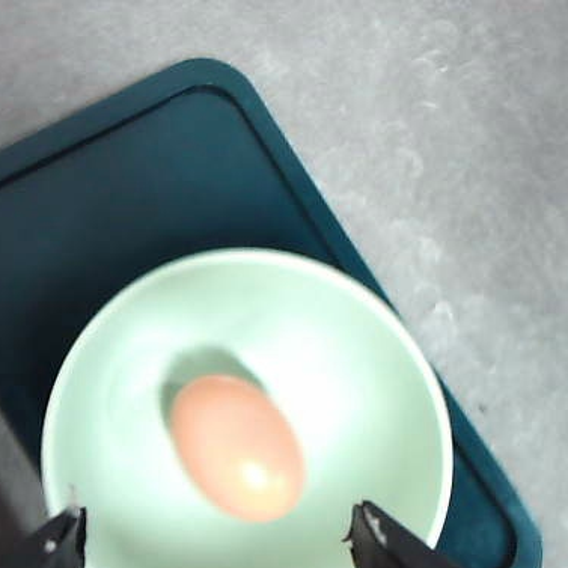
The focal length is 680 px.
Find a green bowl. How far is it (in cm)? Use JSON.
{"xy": [386, 392], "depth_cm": 25.9}
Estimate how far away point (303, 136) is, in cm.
31.6
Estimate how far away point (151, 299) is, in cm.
24.5
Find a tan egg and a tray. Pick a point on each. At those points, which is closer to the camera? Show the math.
Tan egg: pixel (237, 446), depth ≈ 26.6 cm
Tray: pixel (101, 181), depth ≈ 29.6 cm
Comparison: 26.6 < 29.6
Closer to the camera: tan egg
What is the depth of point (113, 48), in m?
0.312
